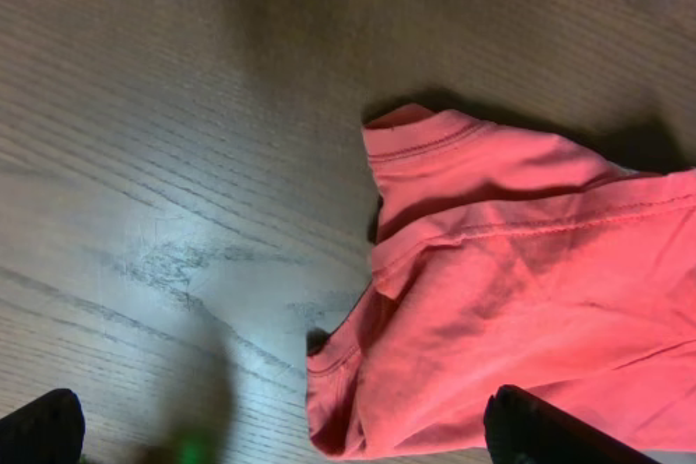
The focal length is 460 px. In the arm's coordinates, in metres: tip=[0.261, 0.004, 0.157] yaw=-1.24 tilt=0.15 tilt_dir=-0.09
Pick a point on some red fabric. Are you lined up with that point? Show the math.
Red fabric: pixel (548, 290)
Where the gripper would land: (266, 215)
Error right in the picture ≈ 0.151 m
Error up in the picture ≈ -0.034 m
Picture right, in the arm's axes = (cos(yaw), sin(yaw)) = (cos(-1.24), sin(-1.24)) = (0.325, -0.946)
Picture up, in the arm's axes = (-sin(yaw), cos(yaw)) = (0.946, 0.325)
Move = error right × picture right + error up × picture up = 0.151 × (0.325, -0.946) + (-0.034) × (0.946, 0.325) = (0.017, -0.154) m
Target = tip + move = (0.261, 0.004) + (0.017, -0.154) = (0.278, -0.150) m
Distance to move = √(0.017² + (-0.154)²) = 0.155 m
Lined up (within 0.02 m)? 0.155 ≥ 0.02, so no
